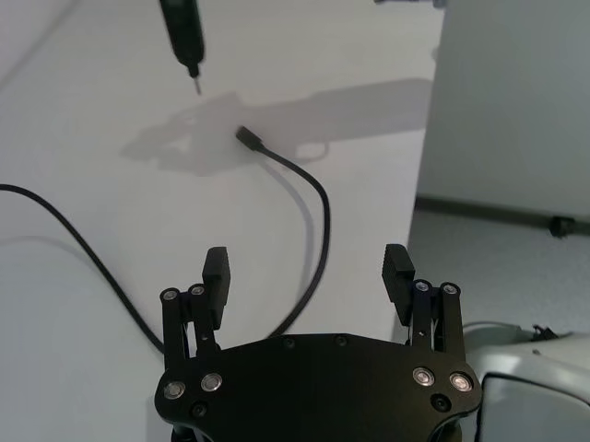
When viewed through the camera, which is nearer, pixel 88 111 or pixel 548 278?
pixel 88 111

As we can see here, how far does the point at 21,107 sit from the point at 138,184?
0.791 ft

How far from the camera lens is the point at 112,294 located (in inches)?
11.64

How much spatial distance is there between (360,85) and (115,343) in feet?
1.144

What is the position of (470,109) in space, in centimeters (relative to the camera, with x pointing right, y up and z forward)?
(40.7, 26.2, 83.0)

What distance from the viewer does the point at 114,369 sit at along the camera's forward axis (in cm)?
26.0

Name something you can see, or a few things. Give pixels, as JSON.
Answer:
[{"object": "data cable", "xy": [326, 217]}]

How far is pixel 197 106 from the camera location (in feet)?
1.389

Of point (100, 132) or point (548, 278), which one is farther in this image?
point (548, 278)

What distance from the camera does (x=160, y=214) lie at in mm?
338

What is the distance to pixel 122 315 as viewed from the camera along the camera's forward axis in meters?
0.284

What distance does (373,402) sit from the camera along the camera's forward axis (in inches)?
3.86

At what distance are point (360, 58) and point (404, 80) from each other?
0.216 feet

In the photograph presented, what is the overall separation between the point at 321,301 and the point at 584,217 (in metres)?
1.103

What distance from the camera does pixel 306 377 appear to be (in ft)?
0.348

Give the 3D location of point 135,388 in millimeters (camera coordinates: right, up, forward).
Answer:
(-110, -116, 251)

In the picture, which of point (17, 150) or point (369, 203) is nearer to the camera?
point (369, 203)

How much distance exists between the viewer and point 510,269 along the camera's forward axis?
103.6cm
